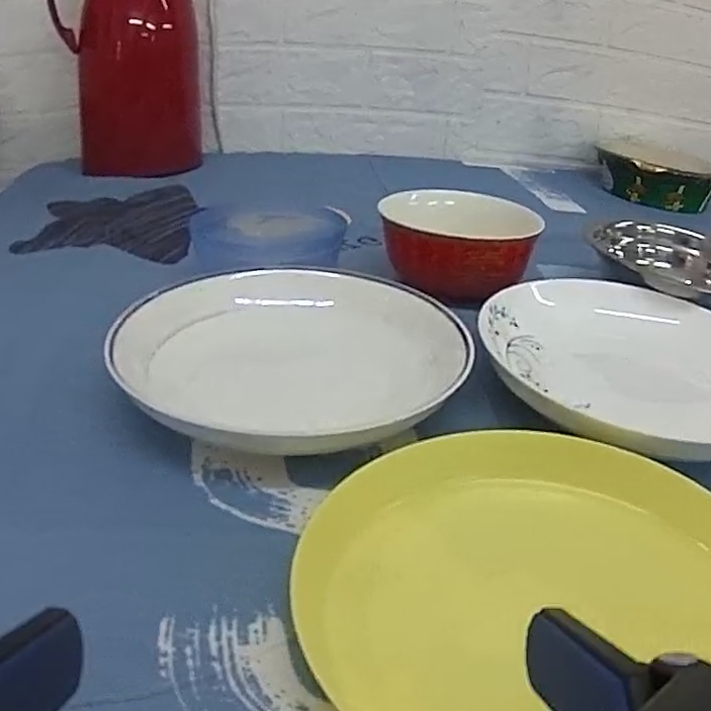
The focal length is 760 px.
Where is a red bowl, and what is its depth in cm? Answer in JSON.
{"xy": [460, 240], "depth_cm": 42.9}
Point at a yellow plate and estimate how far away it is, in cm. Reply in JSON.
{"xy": [461, 588], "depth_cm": 26.1}
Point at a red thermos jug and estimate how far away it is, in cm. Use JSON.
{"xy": [135, 46], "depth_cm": 68.4}
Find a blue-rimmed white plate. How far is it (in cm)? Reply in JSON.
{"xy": [291, 359], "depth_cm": 38.7}
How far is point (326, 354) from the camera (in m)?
0.389
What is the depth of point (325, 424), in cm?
34.4
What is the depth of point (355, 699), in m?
0.216
